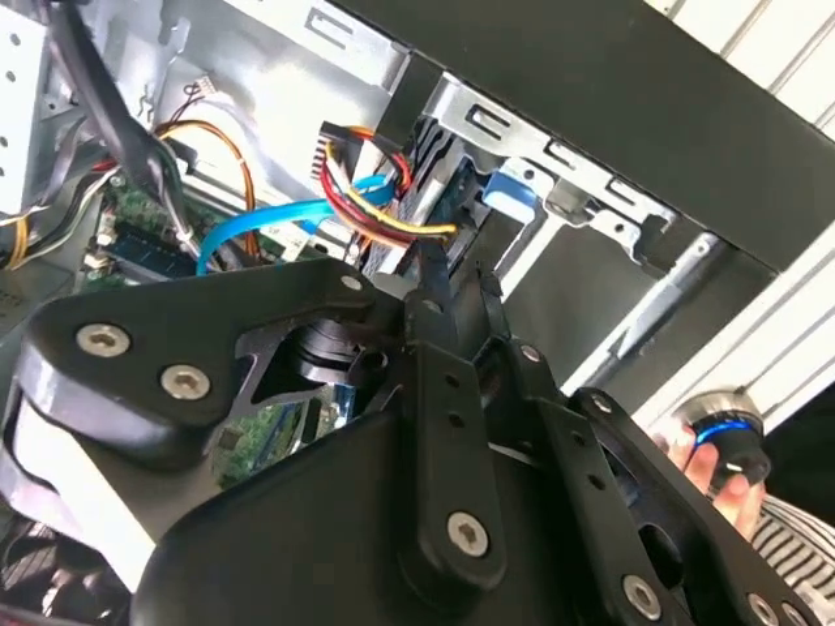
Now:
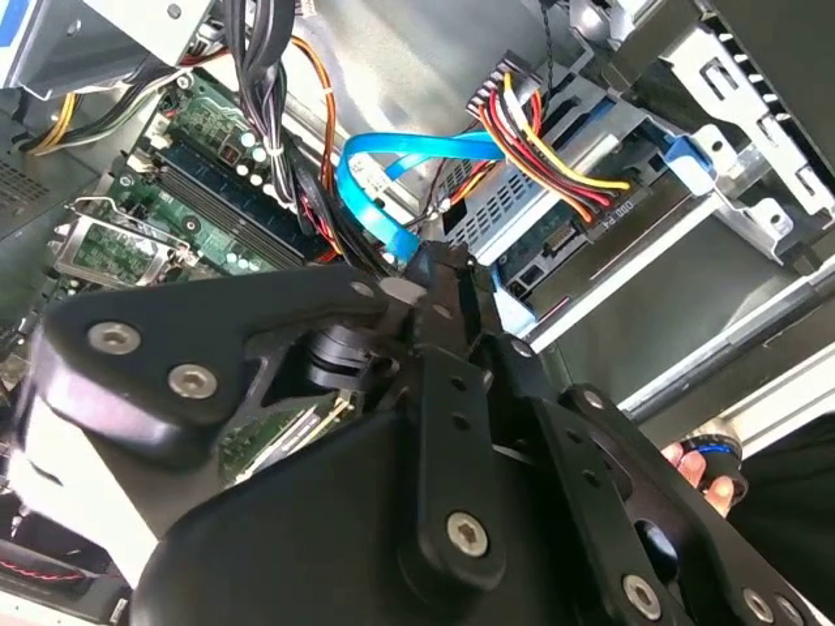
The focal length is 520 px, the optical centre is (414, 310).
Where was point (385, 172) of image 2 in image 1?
[302, 229]
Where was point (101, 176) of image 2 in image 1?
[74, 274]
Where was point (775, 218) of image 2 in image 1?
[619, 227]
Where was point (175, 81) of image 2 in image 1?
[108, 182]
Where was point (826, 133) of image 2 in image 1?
[611, 150]
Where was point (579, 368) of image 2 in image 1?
hidden
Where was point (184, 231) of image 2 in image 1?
hidden
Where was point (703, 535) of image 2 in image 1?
on the gripper
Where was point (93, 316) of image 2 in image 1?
on the gripper
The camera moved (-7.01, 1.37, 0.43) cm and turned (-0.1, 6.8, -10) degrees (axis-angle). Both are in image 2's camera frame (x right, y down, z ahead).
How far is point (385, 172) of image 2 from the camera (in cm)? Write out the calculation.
In image 1: (302, 229)
Lens distortion: small
With the camera's turn undone = (302, 229) rotated by (0.1, -6.8, 10) degrees = (252, 201)
Disparity in x = 252 - 385 = -133 px
Pixels from centre = 252 - 414 = -162 px
Depth = (focal length · move right - pixels from centre · move ahead) / disparity = (520 · (-7.01) - (-162) · 0.43) / (-133) = (-3645.2 - (-69.66)) / (-133) = -3575.54 / (-133) = 26.9 cm
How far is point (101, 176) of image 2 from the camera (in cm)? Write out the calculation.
In image 1: (74, 274)
Lens distortion: small
With the camera's turn undone = (74, 274) rotated by (0.1, -6.8, 10) degrees = (-9, 200)
Disparity in x = -9 - 101 = -110 px
Pixels from centre = -9 - 414 = -423 px
Depth = (focal length · move right - pixels from centre · move ahead) / disparity = (520 · (-7.01) - (-423) · 0.43) / (-110) = (-3645.2 - (-181.89)) / (-110) = -3463.31 / (-110) = 31.5 cm
